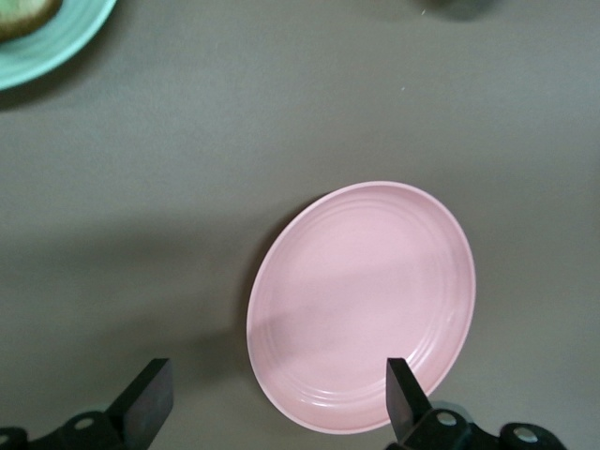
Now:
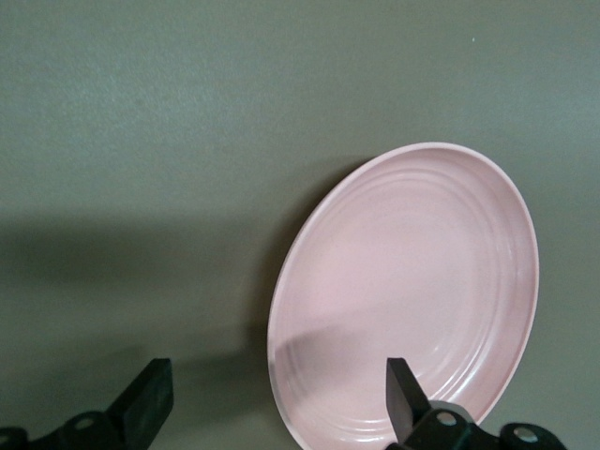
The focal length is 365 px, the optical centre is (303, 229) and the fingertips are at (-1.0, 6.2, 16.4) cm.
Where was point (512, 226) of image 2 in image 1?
[449, 238]
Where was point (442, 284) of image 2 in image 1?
[395, 282]
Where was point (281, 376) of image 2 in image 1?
[258, 349]
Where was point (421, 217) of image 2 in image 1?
[371, 233]
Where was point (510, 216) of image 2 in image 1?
[447, 231]
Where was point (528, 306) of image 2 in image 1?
[468, 300]
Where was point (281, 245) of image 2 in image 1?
[257, 254]
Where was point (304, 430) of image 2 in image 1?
[276, 390]
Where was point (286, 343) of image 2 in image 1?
[262, 322]
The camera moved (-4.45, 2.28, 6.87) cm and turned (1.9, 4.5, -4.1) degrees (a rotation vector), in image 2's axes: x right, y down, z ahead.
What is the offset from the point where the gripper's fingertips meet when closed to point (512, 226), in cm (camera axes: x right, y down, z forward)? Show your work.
In image 1: (449, 238)
Lens distortion: small
Without the rotation = (449, 238) rotated by (-1.9, -4.5, 4.1) degrees = (416, 259)
Shift in x = 416 − 512 = -96 px
Pixels from centre = 416 − 303 = 113 px
Depth = (focal length × move right − pixels from centre × move ahead) / shift = (365 × (-4.45) − 113 × 6.87) / (-96) = (-1624.25 − 776.31) / (-96) = -2400.56 / (-96) = 25.0 cm
Right of the camera ≈ 14.5 cm
Down from the camera ≈ -0.2 cm
From the fingertips = (right, down, depth) − fingertips = (14.5, -0.2, 25.0) − (-1.0, 6.2, 16.4) = (15.5, -6.4, 8.6) cm
Between the fingers? no
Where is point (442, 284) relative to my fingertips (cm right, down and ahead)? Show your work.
In image 1: (395, 282)
Lens distortion: small
Without the rotation = (395, 282) rotated by (-1.9, -4.5, 4.1) degrees = (361, 299)
Shift in x = 361 − 442 = -81 px
Pixels from centre = 361 − 303 = 58 px
Depth = (focal length × move right − pixels from centre × move ahead) / shift = (365 × (-4.45) − 58 × 6.87) / (-81) = (-1624.25 − 398.46) / (-81) = -2022.71 / (-81) = 25.0 cm
Right of the camera = (x − centre x) × depth / focal length = (442 − 303) × 25.0 / 365 = 9.5 cm
Down from the camera = (y − centre y) × depth / focal length = (284 − 229) × 25.0 / 365 = 3.8 cm
From the fingertips = (right, down, depth) − fingertips = (9.5, 3.8, 25.0) − (-1.0, 6.2, 16.4) = (10.5, -2.4, 8.6) cm
Between the fingers? no
